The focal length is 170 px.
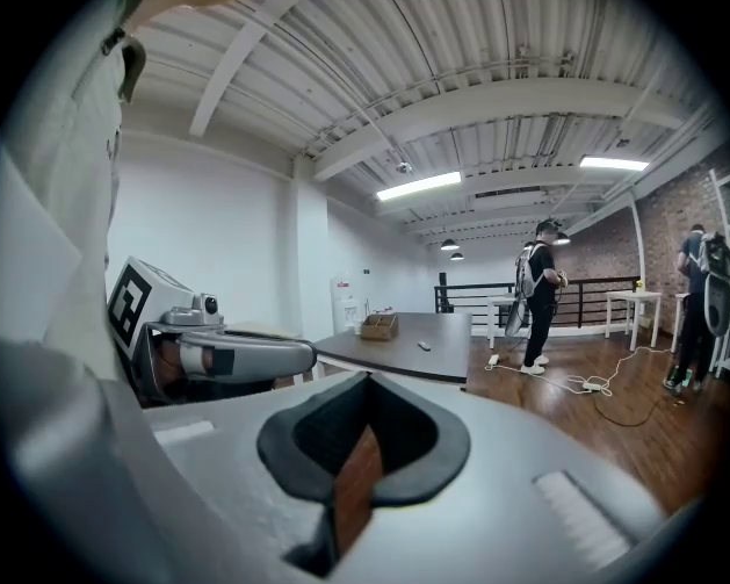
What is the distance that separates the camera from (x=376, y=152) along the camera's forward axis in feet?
5.516

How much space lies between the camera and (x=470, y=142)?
168.5cm

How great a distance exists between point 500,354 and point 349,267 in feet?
8.977

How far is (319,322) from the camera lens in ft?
7.350

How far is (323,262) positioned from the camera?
2.307 meters

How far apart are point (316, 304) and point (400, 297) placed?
298.4 cm

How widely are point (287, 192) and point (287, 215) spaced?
34.7 centimetres

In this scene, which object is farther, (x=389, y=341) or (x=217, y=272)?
(x=217, y=272)

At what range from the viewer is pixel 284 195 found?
2048 mm

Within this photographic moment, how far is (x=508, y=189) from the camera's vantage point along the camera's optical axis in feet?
8.065

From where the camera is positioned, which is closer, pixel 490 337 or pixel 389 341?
pixel 389 341

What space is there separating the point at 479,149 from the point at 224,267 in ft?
11.737

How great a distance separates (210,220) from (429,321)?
2306 mm

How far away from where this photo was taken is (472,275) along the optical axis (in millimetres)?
5334

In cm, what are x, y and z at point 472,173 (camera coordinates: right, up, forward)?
(188.4, 207.1, 240.3)

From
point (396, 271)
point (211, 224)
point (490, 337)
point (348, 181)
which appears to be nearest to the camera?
point (211, 224)

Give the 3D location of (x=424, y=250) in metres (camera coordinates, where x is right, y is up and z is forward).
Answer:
(2.211, 1.562, 6.230)

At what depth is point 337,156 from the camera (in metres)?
1.821

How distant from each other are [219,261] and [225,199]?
69.1cm

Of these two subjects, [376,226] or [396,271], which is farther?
[396,271]

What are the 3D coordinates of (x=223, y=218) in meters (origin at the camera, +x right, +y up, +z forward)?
(-1.496, 0.764, 1.471)

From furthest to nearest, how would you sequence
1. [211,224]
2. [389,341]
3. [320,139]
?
1. [320,139]
2. [211,224]
3. [389,341]

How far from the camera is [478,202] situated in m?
2.878
